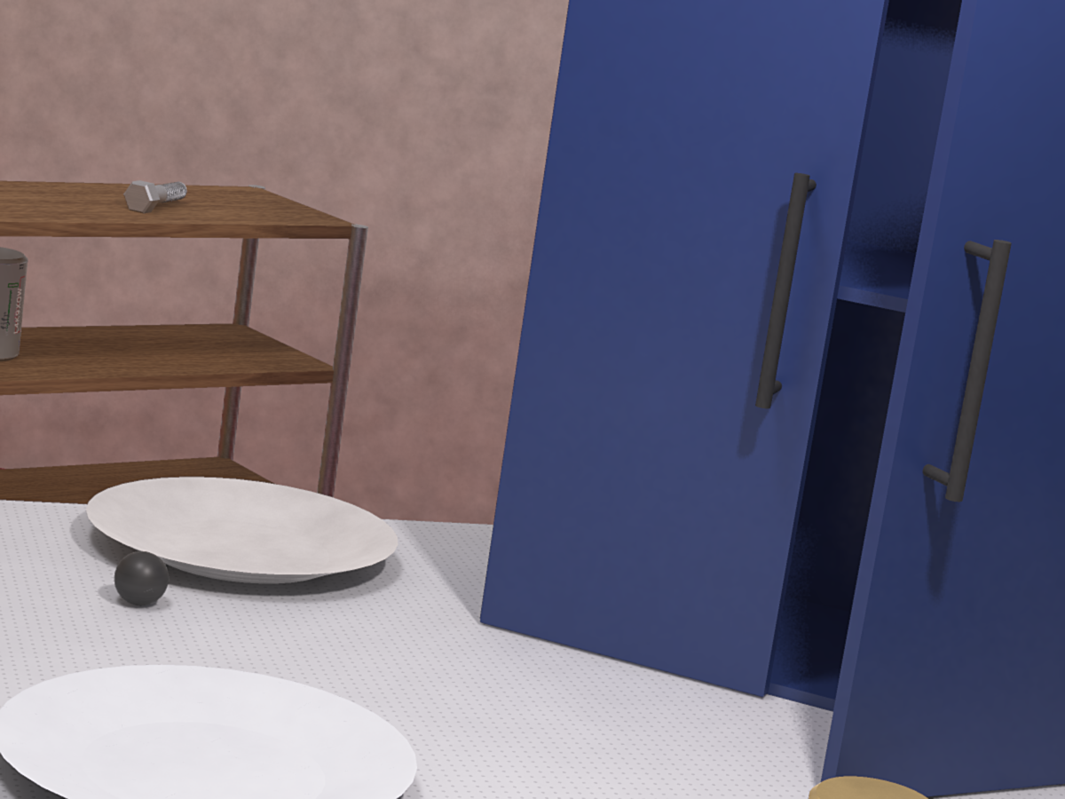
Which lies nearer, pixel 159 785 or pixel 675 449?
pixel 159 785

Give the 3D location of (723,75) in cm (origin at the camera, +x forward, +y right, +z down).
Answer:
(171.5, 13.4, -22.8)

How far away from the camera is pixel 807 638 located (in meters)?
1.908

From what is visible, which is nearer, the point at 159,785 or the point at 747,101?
the point at 159,785

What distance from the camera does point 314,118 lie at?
4318 mm

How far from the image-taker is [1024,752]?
1.669m

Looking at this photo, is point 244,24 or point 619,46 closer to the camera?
point 619,46

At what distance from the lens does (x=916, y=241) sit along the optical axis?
1.921m

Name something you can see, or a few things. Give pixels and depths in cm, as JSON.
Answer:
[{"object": "ball", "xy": [141, 578], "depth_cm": 176.9}]

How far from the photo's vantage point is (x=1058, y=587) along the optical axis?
1.642m

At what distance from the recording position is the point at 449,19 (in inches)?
167.40

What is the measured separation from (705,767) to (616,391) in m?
0.297

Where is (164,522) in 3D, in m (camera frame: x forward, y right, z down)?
(1.977, -0.298, 0.100)

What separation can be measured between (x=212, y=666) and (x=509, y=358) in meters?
2.697

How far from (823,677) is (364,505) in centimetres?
269.0

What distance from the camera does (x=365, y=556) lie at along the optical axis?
6.344 feet

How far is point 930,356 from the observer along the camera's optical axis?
1.533m

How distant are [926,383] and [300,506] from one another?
674 millimetres
